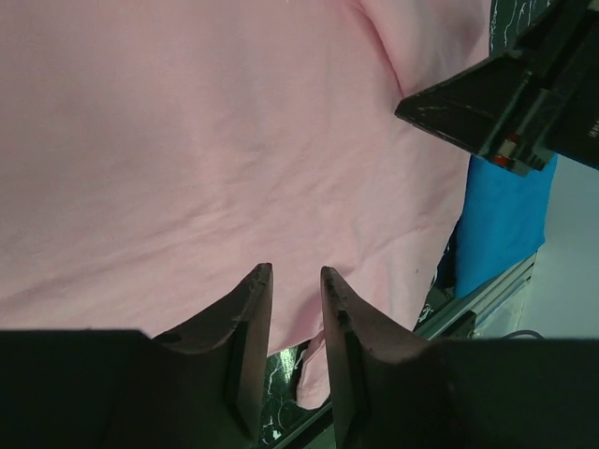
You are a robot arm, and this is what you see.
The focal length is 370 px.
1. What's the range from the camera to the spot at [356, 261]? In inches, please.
The camera is 12.4in from the spot at [356, 261].
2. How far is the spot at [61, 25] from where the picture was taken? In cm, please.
Its depth is about 14.6cm.
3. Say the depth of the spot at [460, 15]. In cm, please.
Around 29.1cm.
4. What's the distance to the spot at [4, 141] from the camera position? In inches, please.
That's 5.8in.
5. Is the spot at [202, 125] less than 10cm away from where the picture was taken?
No.
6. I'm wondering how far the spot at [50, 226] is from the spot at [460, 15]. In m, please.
About 0.323m.
